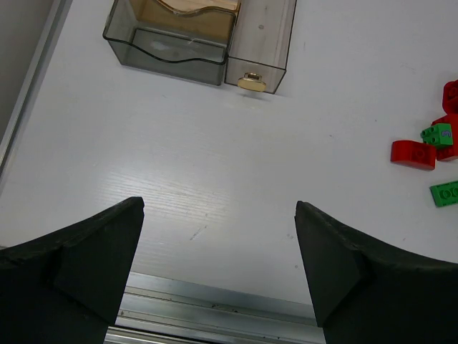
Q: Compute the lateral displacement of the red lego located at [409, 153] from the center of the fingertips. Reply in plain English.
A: About 262 millimetres right, I think.
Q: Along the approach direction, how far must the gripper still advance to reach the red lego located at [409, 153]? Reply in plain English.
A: Looks like 195 millimetres.
